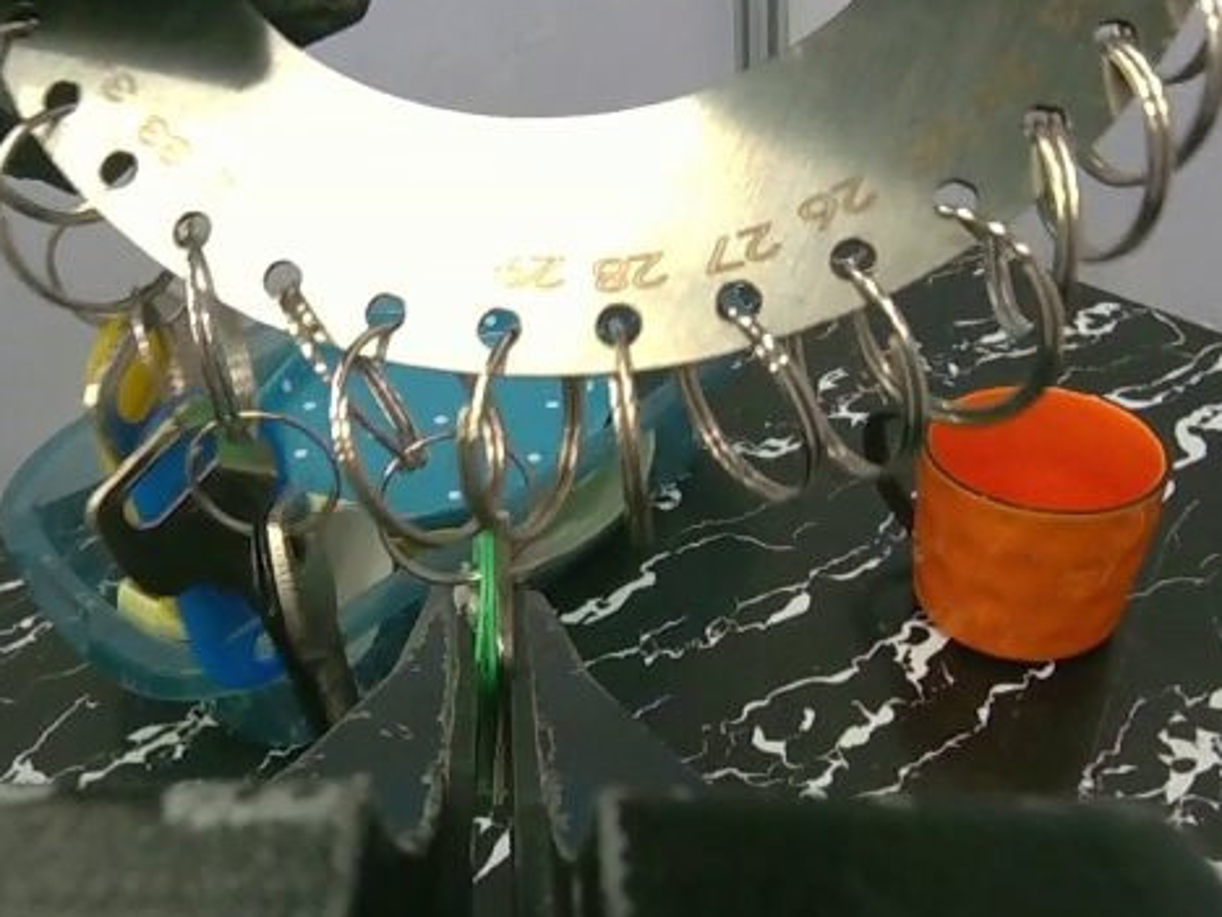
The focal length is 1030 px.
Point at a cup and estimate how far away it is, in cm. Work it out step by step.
Position in the image: (1030, 521)
Edges: (914, 571), (1164, 488)
Apparent size = sqrt((1164 - 914)**2 + (571 - 488)**2) = 263 px
Actual size ~ 10.1 cm
Depth = focal length * actual size / apparent size = 1030 * 10.1 / 263 = 39.6 cm
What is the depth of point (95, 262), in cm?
64.3
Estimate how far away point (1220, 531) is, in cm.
46.3
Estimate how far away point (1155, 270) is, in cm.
61.2
